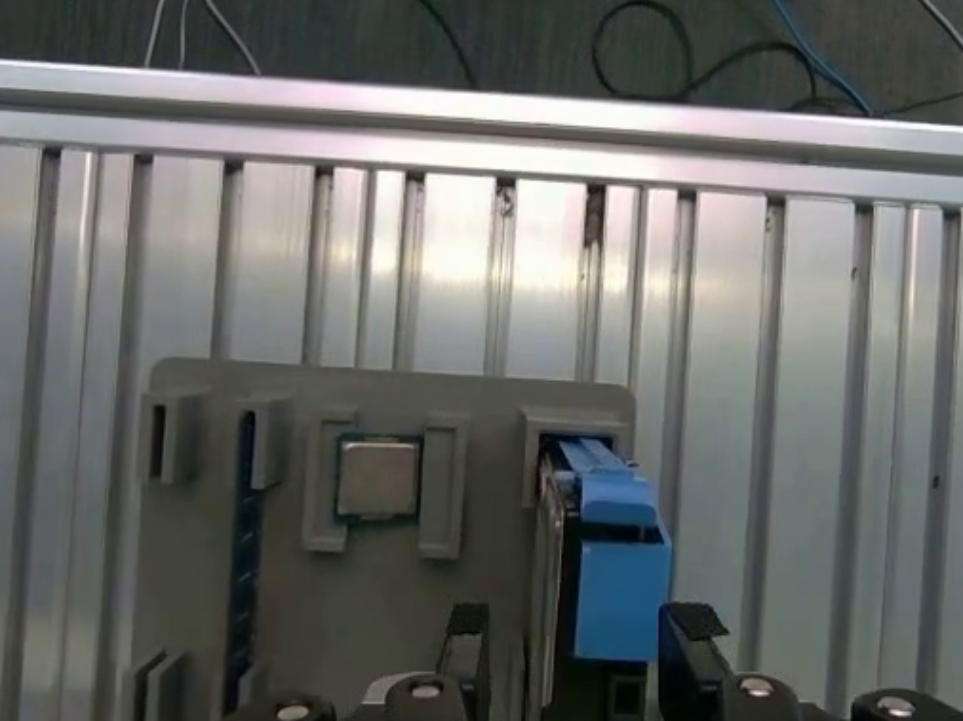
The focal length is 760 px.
Q: Verify: width of the square silver chip at pixel (379, 468) > 0.062 meters? True or false?
A: False
